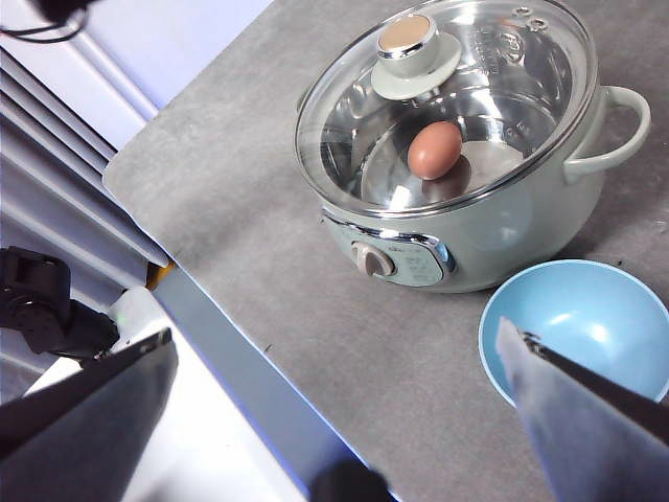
(1) If the jaws kept going straight ahead, would they pass within 4 centimetres of the brown egg at column 434, row 150?
Solution: No.
(2) What advance is still needed to bring the fingertips level with the brown egg at column 434, row 150?
Solution: 30.3 centimetres along the approach axis.
(3) Looking at the image, does the steamer at column 523, row 235 sit to the right of the end effector?
Solution: Yes.
